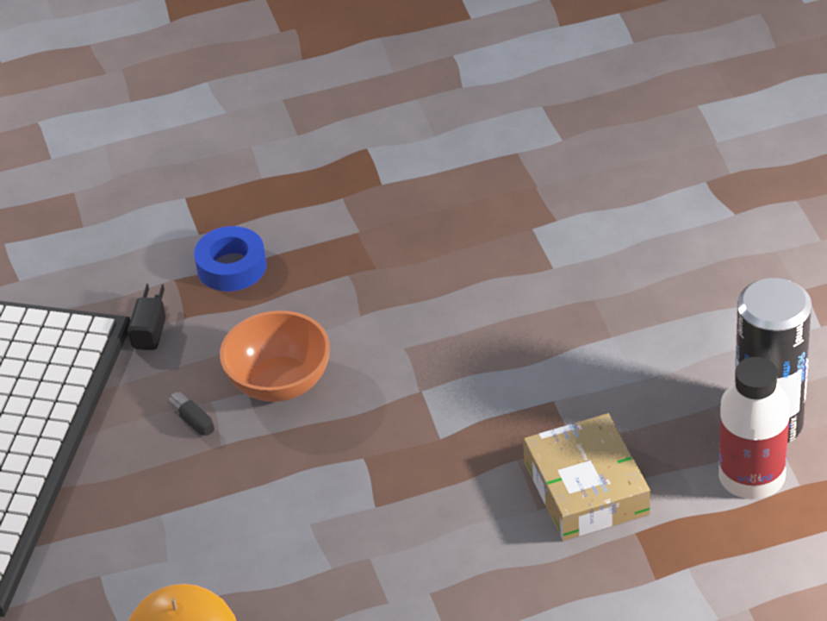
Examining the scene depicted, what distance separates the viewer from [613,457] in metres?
1.830

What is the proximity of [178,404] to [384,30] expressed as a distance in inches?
19.23

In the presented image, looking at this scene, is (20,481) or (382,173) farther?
(382,173)

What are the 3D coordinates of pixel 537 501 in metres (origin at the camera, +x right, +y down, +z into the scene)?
(0.092, 0.142, 1.843)

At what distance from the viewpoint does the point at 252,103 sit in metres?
2.189

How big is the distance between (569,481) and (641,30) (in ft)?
1.851

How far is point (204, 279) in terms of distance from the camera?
2025 mm

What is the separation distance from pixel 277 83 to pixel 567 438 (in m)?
0.524

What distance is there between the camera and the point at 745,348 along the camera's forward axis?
5.906ft

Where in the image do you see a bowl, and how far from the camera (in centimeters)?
[275, 354], 196.1 centimeters

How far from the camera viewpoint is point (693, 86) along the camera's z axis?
7.108ft

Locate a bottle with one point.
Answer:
[754,431]

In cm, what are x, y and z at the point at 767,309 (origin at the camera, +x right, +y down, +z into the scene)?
(25.4, -0.1, 178.0)

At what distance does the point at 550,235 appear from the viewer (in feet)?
6.708

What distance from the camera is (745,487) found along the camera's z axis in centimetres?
182.3

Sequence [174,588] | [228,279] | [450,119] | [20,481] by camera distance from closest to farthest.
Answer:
[174,588] < [20,481] < [228,279] < [450,119]

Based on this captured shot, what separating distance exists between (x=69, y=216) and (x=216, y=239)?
0.145m

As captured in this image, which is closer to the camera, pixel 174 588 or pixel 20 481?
pixel 174 588

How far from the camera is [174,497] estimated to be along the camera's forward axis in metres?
1.869
